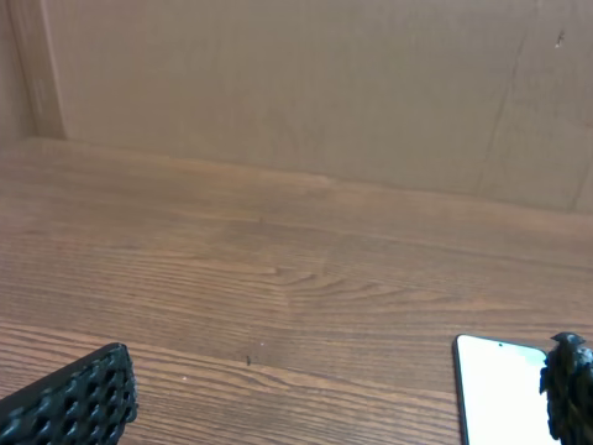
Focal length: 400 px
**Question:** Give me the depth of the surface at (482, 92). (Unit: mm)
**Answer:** 533mm.

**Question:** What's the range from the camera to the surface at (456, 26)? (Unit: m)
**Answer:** 0.505m.

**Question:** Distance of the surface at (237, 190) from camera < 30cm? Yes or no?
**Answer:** No.

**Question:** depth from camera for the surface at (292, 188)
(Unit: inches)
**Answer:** 23.0in.

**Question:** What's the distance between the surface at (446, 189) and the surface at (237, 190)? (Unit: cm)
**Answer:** 31.4cm.

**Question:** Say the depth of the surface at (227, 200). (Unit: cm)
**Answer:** 53.8cm.

